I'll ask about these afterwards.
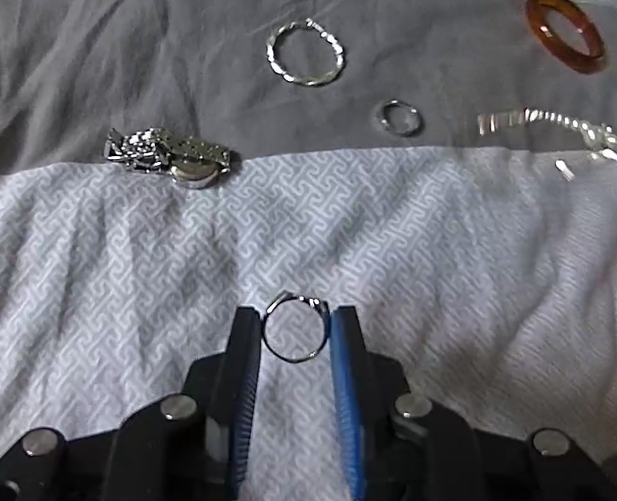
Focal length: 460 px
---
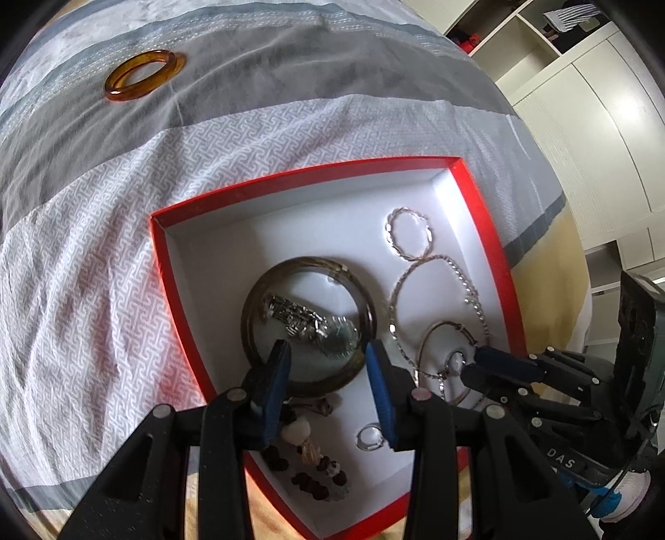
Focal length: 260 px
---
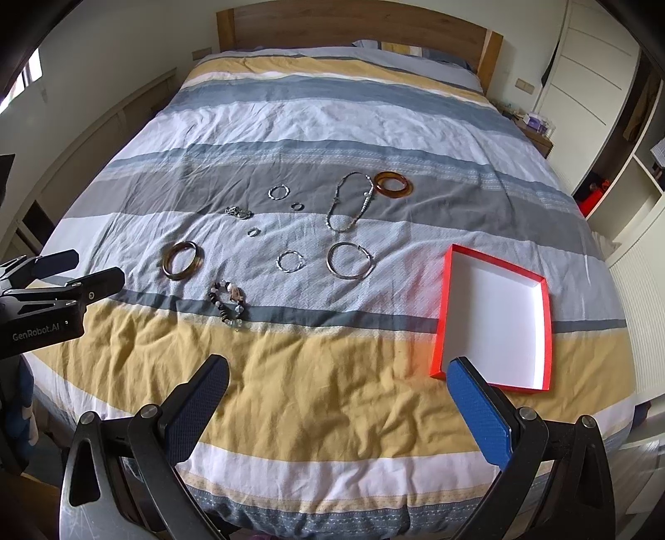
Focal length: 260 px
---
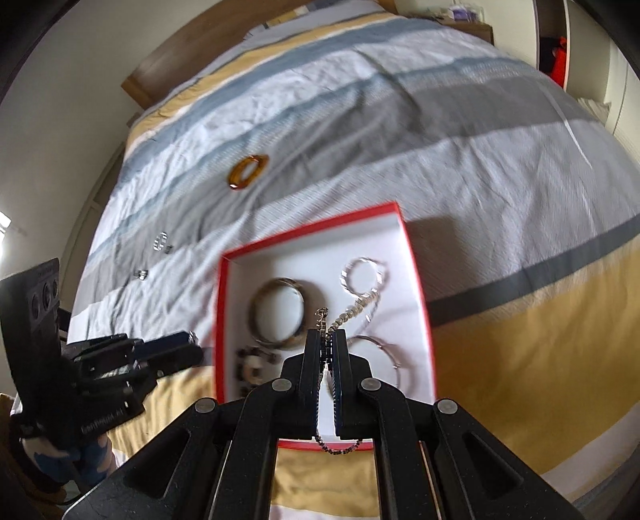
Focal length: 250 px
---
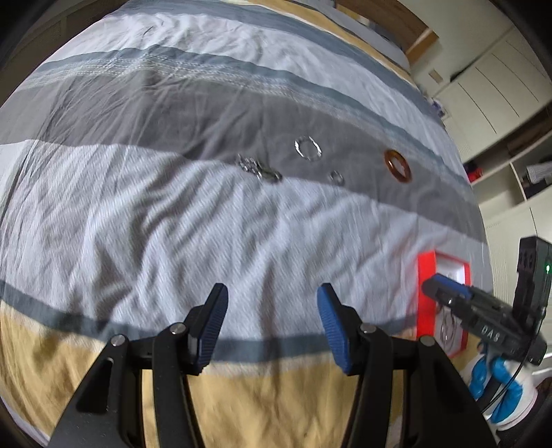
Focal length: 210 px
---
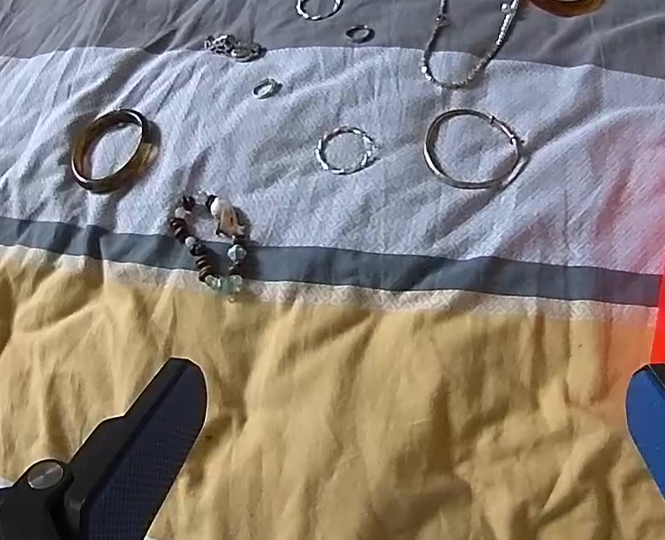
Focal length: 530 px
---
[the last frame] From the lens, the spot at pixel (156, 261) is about 35.3 cm away.
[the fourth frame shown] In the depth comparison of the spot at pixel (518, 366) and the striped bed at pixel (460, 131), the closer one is the spot at pixel (518, 366).
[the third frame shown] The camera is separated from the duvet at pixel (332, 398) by 28.9 cm.
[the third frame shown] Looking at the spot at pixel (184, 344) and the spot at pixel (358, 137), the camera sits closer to the spot at pixel (184, 344).
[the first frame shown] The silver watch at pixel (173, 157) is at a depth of 18.1 cm.
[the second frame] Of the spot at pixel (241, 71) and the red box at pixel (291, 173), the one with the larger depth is the spot at pixel (241, 71).
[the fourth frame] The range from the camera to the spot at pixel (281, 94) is 48.1 cm.
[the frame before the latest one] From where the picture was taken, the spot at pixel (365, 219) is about 27.6 cm away.
